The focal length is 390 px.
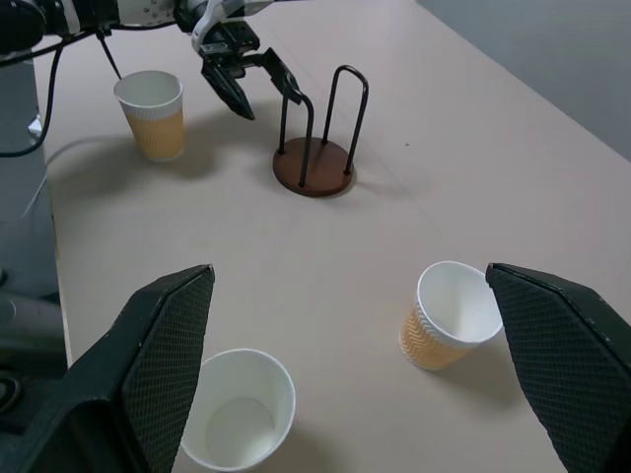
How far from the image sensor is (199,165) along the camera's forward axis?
47.5cm

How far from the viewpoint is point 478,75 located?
2.403 feet

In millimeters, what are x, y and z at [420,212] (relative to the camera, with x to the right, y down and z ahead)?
(136, -29, 476)

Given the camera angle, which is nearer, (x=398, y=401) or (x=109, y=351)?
(x=109, y=351)

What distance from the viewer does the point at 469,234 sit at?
465mm

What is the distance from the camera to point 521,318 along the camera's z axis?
88 mm

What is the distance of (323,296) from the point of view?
1.265 ft

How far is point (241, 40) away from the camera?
0.420m

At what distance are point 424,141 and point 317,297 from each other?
31.2cm

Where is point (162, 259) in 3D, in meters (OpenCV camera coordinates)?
(-0.145, 0.023, 0.387)

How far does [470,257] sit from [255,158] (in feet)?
0.931

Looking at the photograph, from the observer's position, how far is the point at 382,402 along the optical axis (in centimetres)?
33.0

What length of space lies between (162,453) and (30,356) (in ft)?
1.824

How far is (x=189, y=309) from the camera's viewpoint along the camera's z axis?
0.084 meters

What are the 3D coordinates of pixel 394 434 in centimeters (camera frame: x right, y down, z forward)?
(7.0, 16.0, 31.6)

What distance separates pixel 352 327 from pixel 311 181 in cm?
18.7

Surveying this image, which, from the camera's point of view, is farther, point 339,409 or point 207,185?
point 207,185

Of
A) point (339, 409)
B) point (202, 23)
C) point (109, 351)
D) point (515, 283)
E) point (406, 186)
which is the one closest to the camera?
point (109, 351)

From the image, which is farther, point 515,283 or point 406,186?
point 406,186

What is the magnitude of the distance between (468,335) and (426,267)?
0.116 meters

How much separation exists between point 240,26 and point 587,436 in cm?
46.4

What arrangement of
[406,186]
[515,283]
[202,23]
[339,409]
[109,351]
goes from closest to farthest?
[109,351] → [515,283] → [339,409] → [202,23] → [406,186]

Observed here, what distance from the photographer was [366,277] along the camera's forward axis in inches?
15.99
